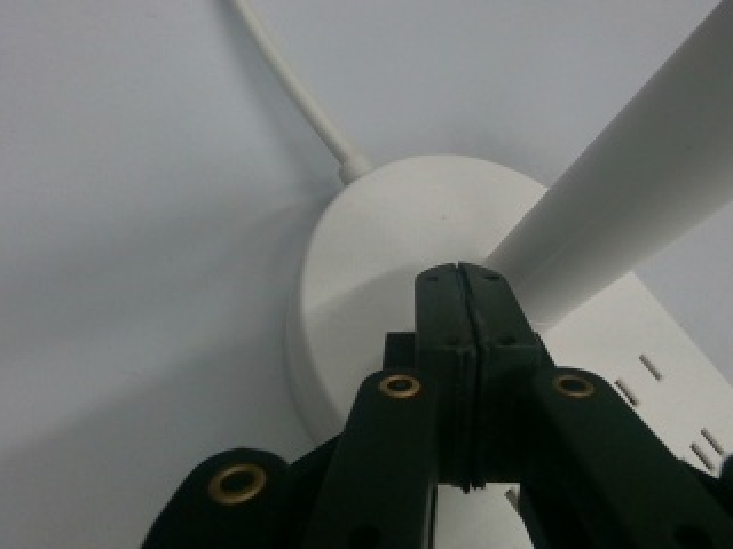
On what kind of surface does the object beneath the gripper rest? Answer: A plain, pale surface
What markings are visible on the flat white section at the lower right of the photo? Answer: It has several short, narrow, dark slots.
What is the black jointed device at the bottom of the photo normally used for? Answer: It is a gripper used for grasping and holding objects.
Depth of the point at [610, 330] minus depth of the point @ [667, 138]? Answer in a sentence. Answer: The point at [610, 330] is 6.5 cm farther back.
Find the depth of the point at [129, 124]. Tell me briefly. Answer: 15.8 cm or so.
